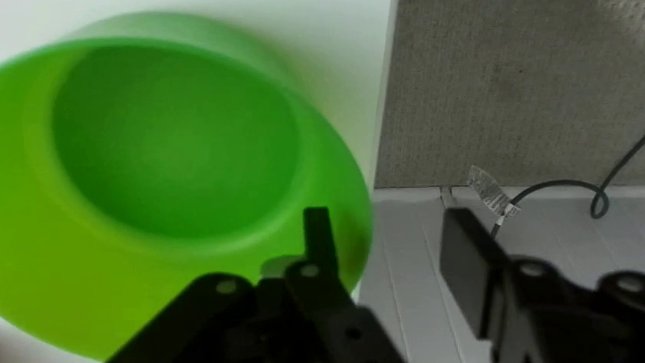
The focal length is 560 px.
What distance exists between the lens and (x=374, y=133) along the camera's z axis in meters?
0.190

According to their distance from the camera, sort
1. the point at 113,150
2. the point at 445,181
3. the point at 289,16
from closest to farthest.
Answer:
the point at 289,16 < the point at 113,150 < the point at 445,181

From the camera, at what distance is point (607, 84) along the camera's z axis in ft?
3.504

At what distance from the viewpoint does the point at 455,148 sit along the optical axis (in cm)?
113.5

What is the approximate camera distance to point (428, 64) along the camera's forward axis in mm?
1021

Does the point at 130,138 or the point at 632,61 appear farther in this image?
the point at 632,61

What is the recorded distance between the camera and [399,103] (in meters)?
1.070

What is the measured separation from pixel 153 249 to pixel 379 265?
0.865 m

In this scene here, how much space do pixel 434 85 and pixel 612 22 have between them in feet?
1.011

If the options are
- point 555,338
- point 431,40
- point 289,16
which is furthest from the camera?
point 431,40

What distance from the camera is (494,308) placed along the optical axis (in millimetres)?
137

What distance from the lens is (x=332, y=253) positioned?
0.138m

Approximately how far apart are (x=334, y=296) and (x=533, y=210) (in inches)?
44.22

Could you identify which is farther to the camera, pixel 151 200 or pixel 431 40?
pixel 431 40

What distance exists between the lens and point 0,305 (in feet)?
0.512

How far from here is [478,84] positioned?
1052mm

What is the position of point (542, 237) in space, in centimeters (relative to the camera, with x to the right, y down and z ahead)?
(41.6, 10.7, 110.1)

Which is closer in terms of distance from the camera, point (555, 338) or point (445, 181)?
point (555, 338)

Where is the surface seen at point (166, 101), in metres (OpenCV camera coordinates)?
(-0.049, -0.025, 0.175)

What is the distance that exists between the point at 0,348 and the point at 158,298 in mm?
106

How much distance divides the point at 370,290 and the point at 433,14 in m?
0.485

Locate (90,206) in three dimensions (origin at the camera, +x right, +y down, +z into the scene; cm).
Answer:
(-8.2, 0.9, 19.5)

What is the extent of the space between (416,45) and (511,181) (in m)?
0.377
